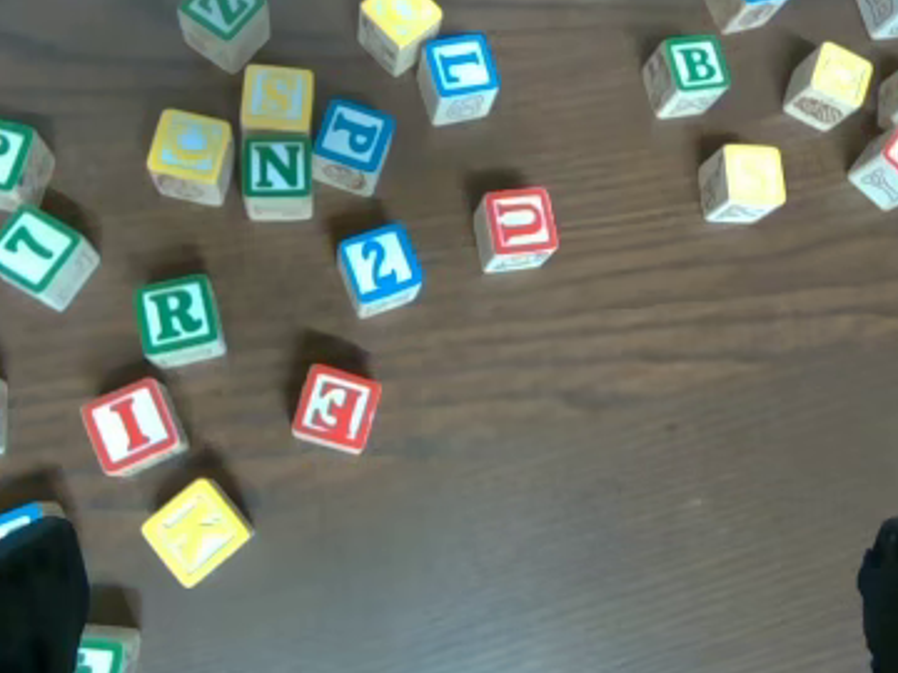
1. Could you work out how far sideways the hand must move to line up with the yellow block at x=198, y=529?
Centering the tool tip on the yellow block at x=198, y=529 calls for a sideways translation of 10.3 cm left.
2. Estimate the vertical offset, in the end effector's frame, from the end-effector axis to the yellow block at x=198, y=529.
The TCP, moving up or down in the gripper's frame to center on the yellow block at x=198, y=529, needs to go 15.1 cm down.
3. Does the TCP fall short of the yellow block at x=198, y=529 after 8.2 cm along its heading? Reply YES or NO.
YES
